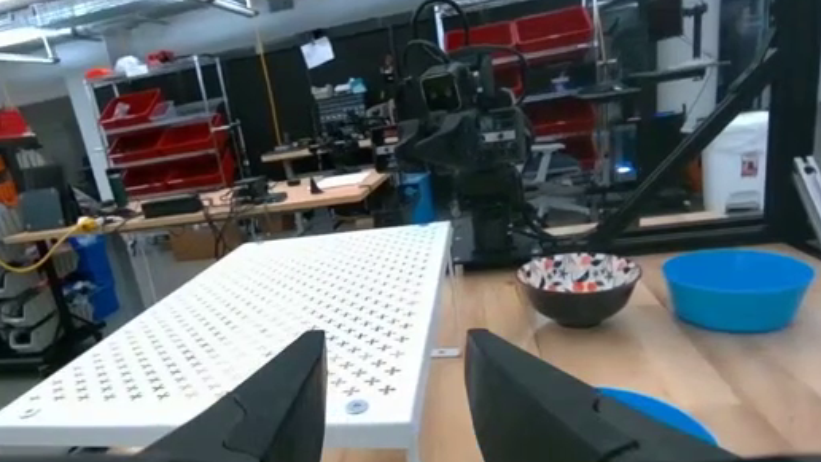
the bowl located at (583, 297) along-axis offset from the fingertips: 35 centimeters
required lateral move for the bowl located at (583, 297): right
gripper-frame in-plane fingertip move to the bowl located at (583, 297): right: 21 centimeters, down: 14 centimeters
